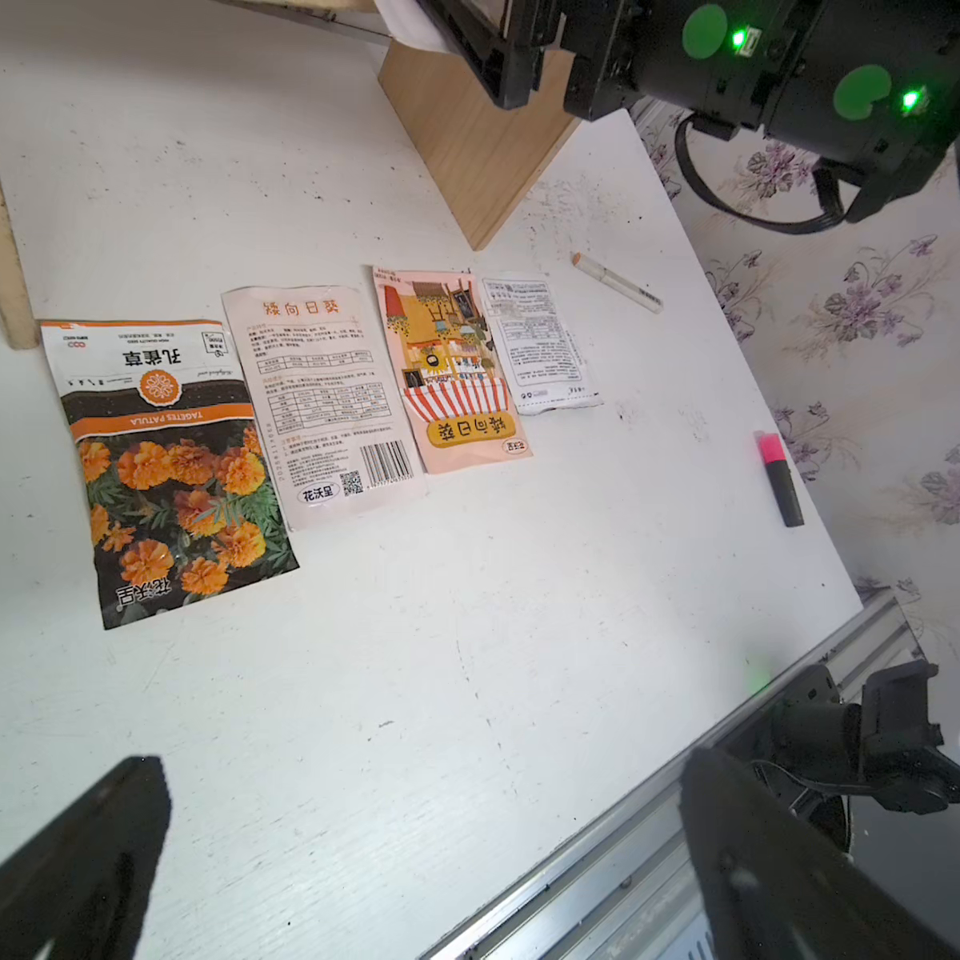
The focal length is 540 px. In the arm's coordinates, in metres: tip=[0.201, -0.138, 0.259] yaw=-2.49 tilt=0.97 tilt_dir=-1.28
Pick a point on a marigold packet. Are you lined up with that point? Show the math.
Marigold packet: at (176, 474)
Where the gripper would land if lowered vertically: (217, 741)
Gap right in the image ~ -0.045 m
Gap up in the image ~ 0.140 m
Image right, in the arm's axes = (cos(yaw), sin(yaw)) = (cos(-2.49), sin(-2.49)) = (-0.795, -0.606)
Image up, in the arm's axes = (-sin(yaw), cos(yaw)) = (0.606, -0.795)
Move = gap right * image right + gap up * image up = -0.045 * (-0.795, -0.606) + 0.140 * (0.606, -0.795) = (0.121, -0.084) m
Goal = tip + move = (0.201, -0.138) + (0.121, -0.084) = (0.322, -0.222) m
Length of the move = sqrt(0.121**2 + (-0.084)**2) = 0.147 m
Lined up (within 0.02 m)? 0.147 >= 0.02, so no
